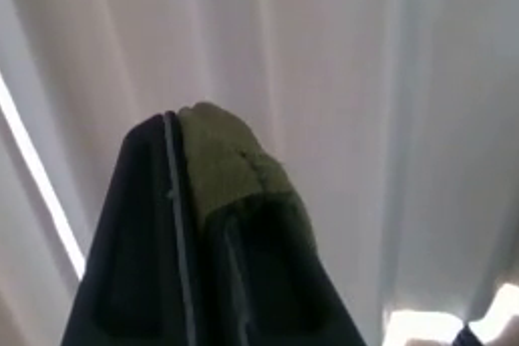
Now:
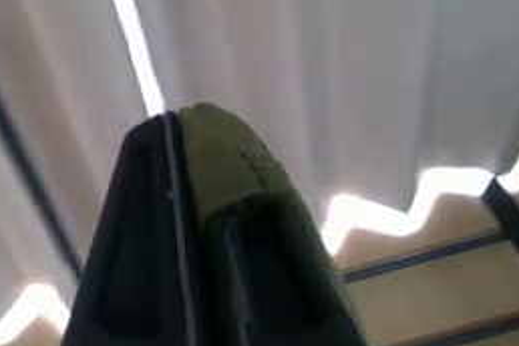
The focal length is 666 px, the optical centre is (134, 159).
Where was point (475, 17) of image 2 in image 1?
[438, 176]
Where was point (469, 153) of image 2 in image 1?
[438, 301]
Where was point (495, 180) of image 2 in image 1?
[467, 326]
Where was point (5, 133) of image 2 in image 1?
out of view
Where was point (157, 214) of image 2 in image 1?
on the gripper
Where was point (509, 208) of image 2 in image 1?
out of view
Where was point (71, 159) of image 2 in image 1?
out of view
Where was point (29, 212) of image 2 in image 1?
out of view
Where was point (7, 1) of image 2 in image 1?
out of view
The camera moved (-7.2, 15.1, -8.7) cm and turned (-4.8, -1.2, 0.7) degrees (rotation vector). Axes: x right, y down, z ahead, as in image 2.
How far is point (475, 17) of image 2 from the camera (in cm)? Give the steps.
Same point in image 1: (438, 176)
Lens distortion: small
Corrected for the turn = (438, 176) rotated by (4.8, 1.2, -0.7) degrees = (455, 116)
Disparity in y = 116 − 17 = 99 px
Pixels from centre = 116 − 159 = -43 px
Depth = (focal length × move down − pixels from centre × move ahead) / disparity = (666 × 15.1 − (-43) × (-8.7)) / 99 = (10056.6 − 374.1) / 99 = 9682.5 / 99 = 97.8 cm
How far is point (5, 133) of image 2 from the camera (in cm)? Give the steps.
Same point in image 1: out of view, so can't triangulate
Depth by eye ≈ 69.8 cm
